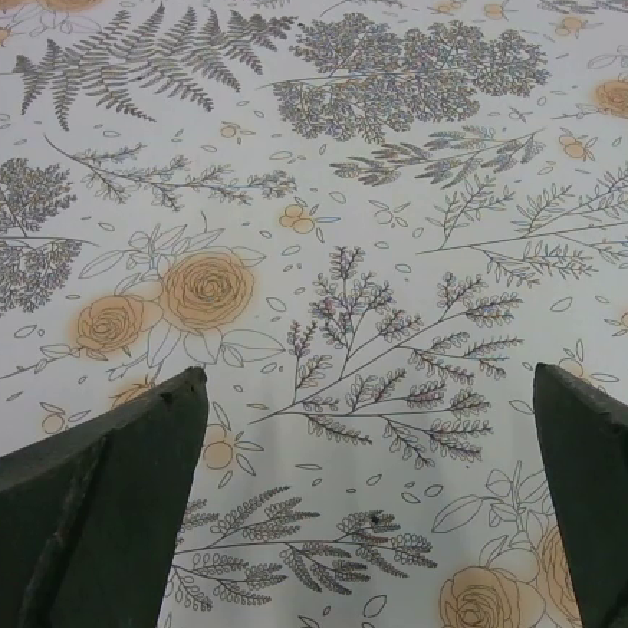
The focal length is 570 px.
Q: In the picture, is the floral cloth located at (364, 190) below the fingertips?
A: no
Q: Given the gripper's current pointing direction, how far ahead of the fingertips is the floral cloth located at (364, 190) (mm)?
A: 134 mm
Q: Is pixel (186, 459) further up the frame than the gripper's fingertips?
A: no
